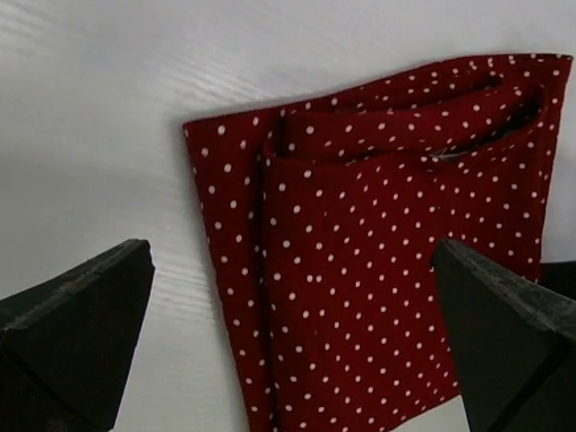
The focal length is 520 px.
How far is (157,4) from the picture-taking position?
0.216m

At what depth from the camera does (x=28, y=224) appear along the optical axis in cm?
21.3

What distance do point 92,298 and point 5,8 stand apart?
137 mm

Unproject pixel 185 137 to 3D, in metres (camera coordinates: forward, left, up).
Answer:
(0.230, 0.045, 0.035)

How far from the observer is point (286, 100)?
0.256 metres

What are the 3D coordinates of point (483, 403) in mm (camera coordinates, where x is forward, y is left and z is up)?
(111, -42, -41)

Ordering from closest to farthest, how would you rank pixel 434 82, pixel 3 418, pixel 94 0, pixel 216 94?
pixel 3 418 → pixel 94 0 → pixel 216 94 → pixel 434 82

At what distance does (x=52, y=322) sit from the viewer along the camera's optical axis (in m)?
0.097

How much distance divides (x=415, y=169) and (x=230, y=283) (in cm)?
11.4

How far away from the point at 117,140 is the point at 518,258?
10.14 inches

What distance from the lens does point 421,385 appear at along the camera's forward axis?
318mm

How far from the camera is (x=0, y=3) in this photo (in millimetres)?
190

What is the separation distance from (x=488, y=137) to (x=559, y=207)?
142mm

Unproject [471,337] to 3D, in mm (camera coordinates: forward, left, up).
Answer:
(118, -42, -28)

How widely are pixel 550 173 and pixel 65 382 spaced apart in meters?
0.330

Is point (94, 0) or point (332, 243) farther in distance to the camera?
point (332, 243)

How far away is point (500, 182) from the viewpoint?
1.005 ft

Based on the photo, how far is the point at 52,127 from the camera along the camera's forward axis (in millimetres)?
209

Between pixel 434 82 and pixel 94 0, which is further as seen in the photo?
pixel 434 82

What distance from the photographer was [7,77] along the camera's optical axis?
0.646ft

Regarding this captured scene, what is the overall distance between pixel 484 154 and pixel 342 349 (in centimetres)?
13.8

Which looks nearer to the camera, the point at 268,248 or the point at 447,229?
the point at 268,248

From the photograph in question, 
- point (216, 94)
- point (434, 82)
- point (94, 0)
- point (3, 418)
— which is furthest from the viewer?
point (434, 82)
